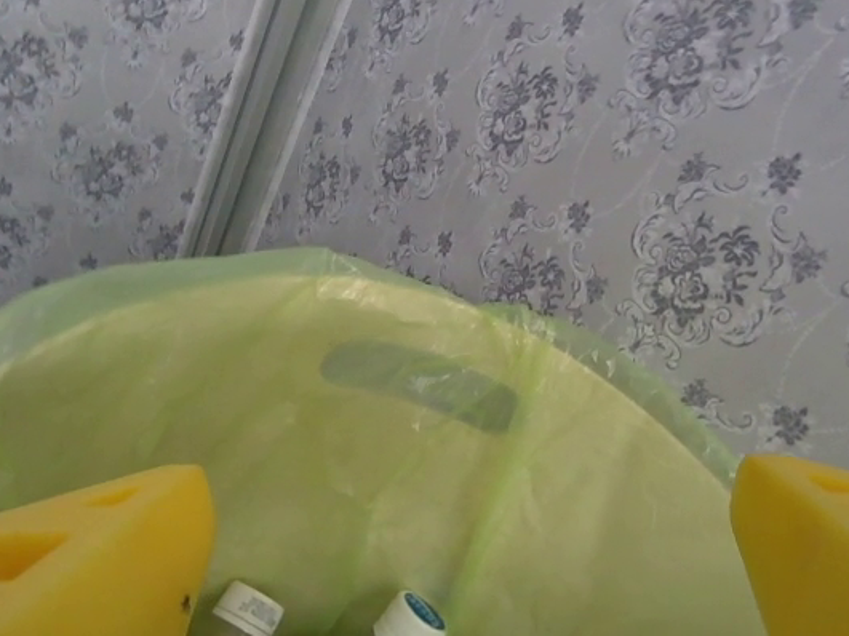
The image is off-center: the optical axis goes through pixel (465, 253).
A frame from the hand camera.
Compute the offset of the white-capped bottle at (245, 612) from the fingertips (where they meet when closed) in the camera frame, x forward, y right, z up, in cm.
[19.8, -10.5, -13.4]
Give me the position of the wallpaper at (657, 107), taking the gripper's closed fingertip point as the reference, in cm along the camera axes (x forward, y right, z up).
[15.6, 7.6, 9.4]
